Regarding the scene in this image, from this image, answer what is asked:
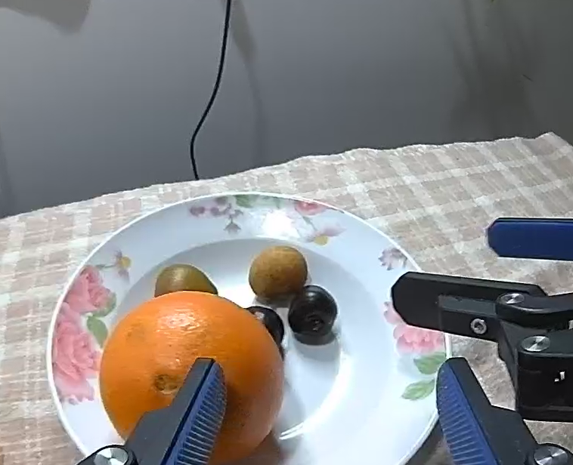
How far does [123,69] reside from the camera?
412 mm

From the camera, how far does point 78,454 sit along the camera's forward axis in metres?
0.175

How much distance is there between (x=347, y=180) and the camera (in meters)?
0.341

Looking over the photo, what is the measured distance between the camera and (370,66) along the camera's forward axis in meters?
0.492

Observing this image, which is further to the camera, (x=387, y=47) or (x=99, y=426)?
(x=387, y=47)

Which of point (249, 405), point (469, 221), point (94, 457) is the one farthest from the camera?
point (469, 221)

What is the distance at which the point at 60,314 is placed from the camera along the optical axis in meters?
0.194

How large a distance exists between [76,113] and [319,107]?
0.263 metres

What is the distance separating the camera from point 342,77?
49.2cm

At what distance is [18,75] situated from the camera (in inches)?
14.82

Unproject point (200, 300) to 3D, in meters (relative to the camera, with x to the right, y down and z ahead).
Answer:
(-0.029, 0.023, 0.153)

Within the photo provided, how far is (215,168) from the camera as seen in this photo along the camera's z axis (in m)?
0.518

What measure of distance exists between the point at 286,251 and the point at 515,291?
0.429ft

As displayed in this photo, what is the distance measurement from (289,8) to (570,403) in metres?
0.431

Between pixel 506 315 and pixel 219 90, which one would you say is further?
pixel 219 90

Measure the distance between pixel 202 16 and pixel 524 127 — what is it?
0.490 metres

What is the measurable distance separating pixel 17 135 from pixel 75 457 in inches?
14.15

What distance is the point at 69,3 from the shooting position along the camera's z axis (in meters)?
0.353

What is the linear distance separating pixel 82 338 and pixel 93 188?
32.6cm

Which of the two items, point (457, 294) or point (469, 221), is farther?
point (469, 221)

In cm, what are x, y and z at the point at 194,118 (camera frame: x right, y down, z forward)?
(-9.7, -11.9, 47.1)

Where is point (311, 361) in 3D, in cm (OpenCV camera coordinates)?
(1.1, 6.2, 21.5)

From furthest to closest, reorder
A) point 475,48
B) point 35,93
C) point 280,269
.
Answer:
point 475,48
point 35,93
point 280,269
